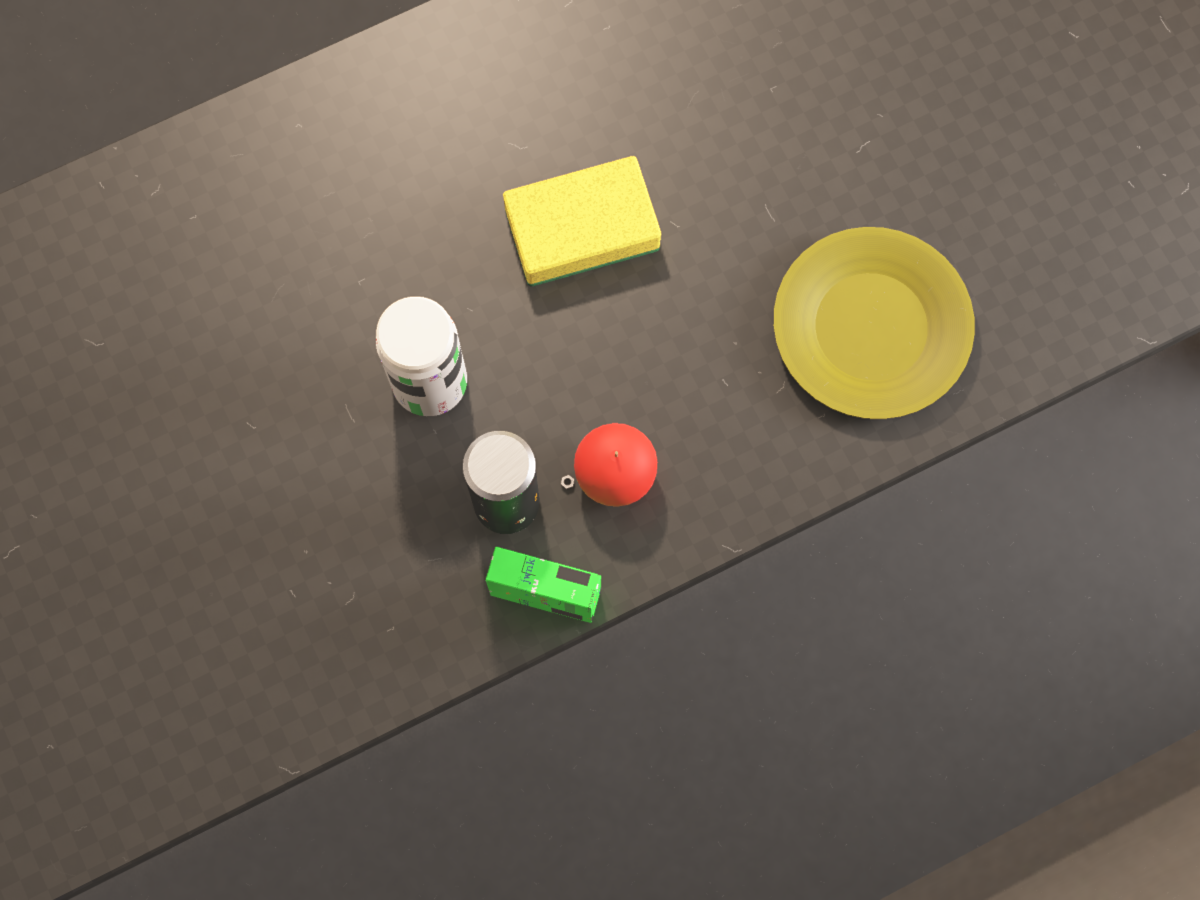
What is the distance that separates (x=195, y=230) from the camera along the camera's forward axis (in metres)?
1.468

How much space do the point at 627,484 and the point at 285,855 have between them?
1111 millimetres

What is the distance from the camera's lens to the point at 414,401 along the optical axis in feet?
4.541

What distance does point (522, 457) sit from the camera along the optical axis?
1.285m

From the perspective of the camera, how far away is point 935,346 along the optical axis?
144.0 centimetres

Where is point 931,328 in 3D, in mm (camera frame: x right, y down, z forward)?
(274, -100, 1447)

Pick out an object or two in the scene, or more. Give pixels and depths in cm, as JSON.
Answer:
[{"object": "jar", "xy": [421, 356], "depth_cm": 130.4}, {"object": "sponge", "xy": [582, 221], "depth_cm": 143.5}]

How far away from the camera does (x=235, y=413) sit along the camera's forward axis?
4.692 ft

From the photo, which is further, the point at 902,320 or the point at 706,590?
the point at 706,590

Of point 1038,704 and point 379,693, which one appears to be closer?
point 379,693

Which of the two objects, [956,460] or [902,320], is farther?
[956,460]

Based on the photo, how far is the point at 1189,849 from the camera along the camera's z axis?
1.362 meters

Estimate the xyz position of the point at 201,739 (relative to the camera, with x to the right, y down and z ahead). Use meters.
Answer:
(-0.311, 0.226, 1.367)

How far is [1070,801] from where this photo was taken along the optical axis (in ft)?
7.357

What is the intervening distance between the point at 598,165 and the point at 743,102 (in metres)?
0.148

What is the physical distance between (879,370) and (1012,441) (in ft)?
3.349

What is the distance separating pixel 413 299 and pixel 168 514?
28.1 centimetres

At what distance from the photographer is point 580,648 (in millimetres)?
2329
